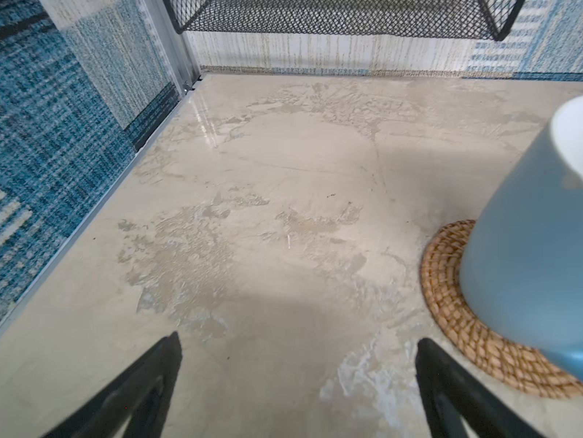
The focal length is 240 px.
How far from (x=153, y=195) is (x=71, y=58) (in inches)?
6.83

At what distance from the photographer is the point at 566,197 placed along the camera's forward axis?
7.7 centimetres

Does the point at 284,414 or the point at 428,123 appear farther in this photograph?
the point at 428,123

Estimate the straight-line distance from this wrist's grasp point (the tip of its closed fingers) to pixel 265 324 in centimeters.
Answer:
7.4

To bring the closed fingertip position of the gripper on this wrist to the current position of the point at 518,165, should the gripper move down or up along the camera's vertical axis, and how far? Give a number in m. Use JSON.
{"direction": "up", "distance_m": 0.069}

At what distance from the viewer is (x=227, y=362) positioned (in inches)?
6.07

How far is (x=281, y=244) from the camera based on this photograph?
198 mm

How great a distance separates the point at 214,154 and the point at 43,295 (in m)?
0.177

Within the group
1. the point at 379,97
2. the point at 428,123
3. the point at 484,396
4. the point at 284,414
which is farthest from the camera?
the point at 379,97

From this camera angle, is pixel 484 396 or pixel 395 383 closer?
pixel 484 396

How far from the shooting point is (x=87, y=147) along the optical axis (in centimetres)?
29.0

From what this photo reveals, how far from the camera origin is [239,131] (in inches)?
11.45

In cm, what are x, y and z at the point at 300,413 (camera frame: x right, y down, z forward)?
(0.5, 10.0, 13.7)

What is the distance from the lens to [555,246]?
84mm

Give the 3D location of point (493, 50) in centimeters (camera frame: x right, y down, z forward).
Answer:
(27.9, -21.7, 32.4)

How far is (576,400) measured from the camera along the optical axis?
0.428ft

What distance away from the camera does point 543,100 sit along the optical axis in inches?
10.90

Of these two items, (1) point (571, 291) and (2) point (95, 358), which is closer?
(1) point (571, 291)

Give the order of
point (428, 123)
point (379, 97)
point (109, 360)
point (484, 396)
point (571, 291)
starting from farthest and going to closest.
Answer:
point (379, 97) > point (428, 123) > point (109, 360) > point (571, 291) > point (484, 396)

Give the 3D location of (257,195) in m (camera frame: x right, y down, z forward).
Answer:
(-0.032, -0.021, 0.230)

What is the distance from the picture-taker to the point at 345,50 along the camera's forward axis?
35.8cm

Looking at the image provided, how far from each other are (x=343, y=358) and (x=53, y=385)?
17.7cm

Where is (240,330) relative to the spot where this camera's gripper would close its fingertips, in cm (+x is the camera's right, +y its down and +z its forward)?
(-3.5, 2.0, 6.9)

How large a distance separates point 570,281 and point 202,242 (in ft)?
0.691

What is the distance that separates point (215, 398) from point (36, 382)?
0.376 ft

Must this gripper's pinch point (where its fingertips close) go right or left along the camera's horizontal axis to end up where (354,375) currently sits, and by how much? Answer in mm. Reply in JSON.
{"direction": "right", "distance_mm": 36}

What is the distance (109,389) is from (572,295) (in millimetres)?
152
